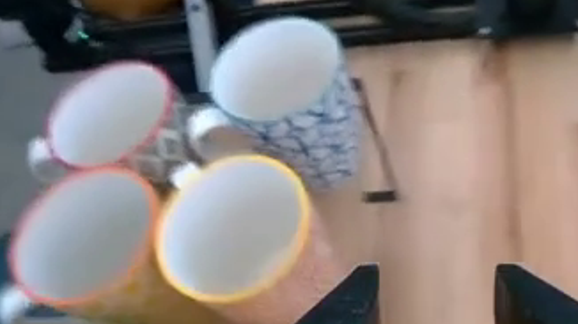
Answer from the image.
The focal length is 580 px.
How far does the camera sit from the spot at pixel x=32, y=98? 207.1 cm
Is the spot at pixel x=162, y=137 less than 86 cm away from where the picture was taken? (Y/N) Y
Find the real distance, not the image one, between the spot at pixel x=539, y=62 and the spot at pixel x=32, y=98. 183.2 cm
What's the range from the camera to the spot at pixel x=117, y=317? 33.2 cm
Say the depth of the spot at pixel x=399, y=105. 64.4 cm
